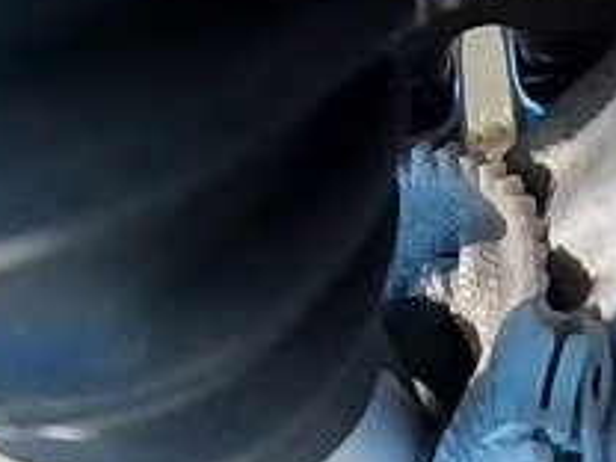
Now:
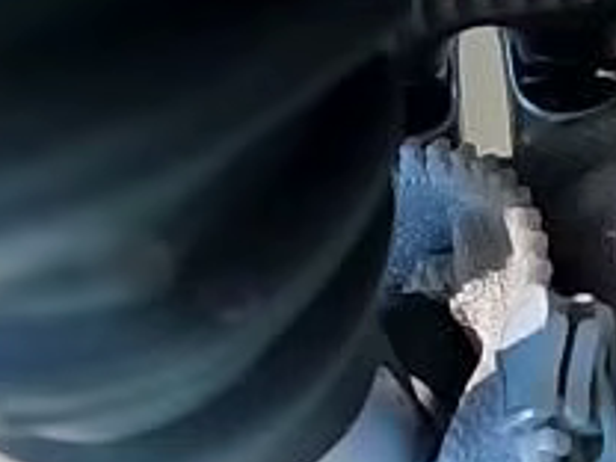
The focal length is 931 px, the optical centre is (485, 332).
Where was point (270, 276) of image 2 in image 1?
on the gripper
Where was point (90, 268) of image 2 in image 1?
on the gripper
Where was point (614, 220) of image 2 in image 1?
moved
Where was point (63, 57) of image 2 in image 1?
on the gripper
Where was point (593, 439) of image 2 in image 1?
moved
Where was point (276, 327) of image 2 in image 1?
on the gripper
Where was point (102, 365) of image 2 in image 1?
on the gripper
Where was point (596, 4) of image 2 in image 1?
on the gripper
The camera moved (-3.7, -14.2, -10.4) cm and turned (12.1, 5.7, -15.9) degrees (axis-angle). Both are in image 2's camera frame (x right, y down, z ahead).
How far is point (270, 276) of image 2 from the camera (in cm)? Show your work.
Same point in image 1: it moves with the camera, so can't triangulate
Depth ≈ 7.1 cm
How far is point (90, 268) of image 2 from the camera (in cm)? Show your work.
Same point in image 1: it moves with the camera, so can't triangulate
Depth ≈ 6.0 cm
